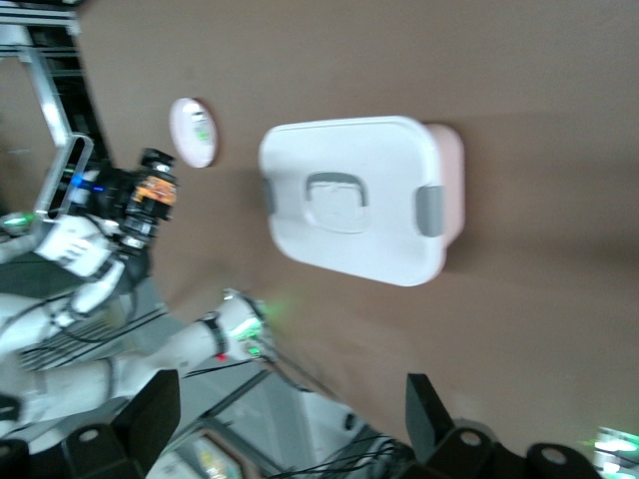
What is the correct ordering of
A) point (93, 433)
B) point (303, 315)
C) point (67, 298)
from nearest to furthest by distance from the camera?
point (93, 433) → point (67, 298) → point (303, 315)

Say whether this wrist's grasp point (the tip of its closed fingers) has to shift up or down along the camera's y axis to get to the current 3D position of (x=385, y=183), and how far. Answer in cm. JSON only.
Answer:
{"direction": "up", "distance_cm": 13.7}

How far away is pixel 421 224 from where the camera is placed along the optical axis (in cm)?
49.7

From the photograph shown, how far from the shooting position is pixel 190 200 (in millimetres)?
1214

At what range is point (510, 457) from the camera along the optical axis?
0.342ft

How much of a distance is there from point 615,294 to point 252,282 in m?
0.866

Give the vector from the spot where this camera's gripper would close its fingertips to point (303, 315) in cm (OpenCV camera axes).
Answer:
(-3.9, 13.8, 86.0)

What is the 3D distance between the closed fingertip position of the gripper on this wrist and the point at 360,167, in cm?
41.0

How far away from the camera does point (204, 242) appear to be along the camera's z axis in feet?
4.097

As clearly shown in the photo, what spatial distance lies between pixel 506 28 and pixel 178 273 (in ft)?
4.336

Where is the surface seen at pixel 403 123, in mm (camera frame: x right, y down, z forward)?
(101, -146, 477)

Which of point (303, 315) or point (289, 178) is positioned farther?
point (303, 315)

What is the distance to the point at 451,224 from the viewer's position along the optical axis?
0.566m

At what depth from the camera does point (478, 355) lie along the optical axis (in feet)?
2.298

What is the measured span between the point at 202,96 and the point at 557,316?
0.919 metres

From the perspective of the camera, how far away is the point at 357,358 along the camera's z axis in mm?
930

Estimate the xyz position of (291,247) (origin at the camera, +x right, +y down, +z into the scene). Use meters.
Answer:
(-0.056, 0.013, 0.705)

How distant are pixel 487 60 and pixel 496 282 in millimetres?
338

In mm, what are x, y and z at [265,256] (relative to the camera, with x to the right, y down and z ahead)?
(-153, 43, 1043)

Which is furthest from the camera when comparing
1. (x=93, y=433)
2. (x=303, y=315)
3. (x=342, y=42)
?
(x=303, y=315)

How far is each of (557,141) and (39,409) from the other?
1033 mm

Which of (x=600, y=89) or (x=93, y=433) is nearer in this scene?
(x=93, y=433)

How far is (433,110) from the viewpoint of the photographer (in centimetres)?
60.1

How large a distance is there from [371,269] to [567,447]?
1.605 feet

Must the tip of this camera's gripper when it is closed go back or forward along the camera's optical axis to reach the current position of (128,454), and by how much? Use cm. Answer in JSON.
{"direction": "back", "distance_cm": 5.3}

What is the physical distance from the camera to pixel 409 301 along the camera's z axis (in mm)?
765

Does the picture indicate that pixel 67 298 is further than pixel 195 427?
No
